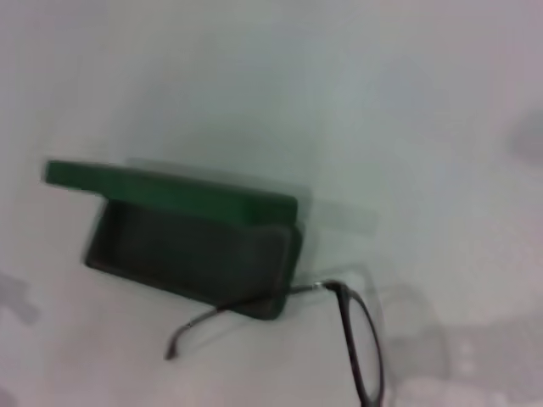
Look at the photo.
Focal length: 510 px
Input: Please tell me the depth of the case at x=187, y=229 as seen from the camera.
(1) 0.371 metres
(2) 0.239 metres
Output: 1
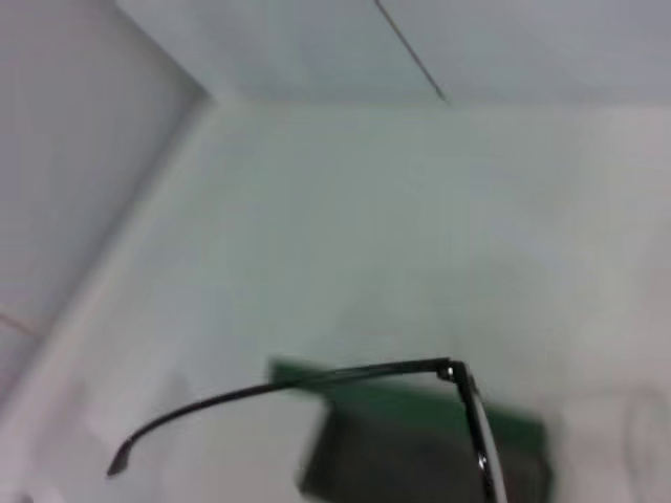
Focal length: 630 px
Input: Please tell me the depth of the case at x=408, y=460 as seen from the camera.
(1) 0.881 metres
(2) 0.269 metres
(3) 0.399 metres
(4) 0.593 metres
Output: 3
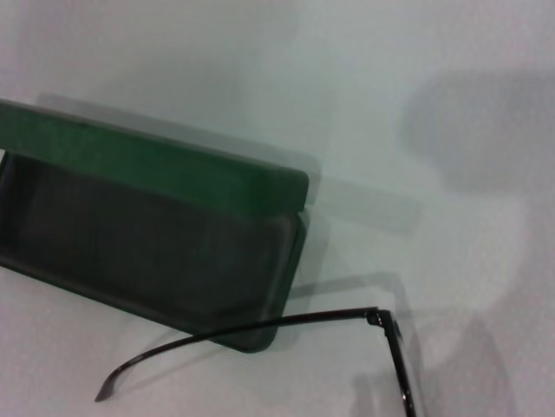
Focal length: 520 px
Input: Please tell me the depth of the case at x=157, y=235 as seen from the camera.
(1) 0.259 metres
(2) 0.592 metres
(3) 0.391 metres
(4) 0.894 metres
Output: 1
